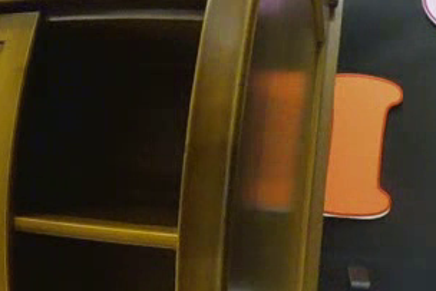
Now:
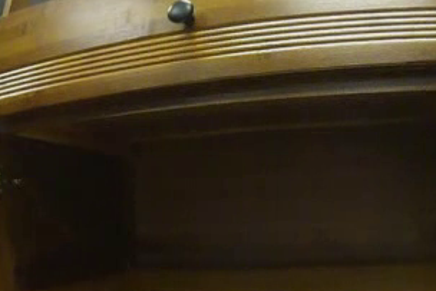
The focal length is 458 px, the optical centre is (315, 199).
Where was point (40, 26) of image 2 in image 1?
out of view
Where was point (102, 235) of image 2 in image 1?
out of view
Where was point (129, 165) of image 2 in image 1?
hidden
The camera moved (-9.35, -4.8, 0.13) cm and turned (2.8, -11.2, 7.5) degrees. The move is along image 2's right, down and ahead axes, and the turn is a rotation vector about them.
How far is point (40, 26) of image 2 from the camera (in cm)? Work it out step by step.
In image 1: out of view, so can't triangulate
Depth by eye ≈ 41.1 cm
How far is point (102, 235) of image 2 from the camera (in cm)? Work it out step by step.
In image 1: out of view, so can't triangulate
Depth by eye ≈ 70.0 cm
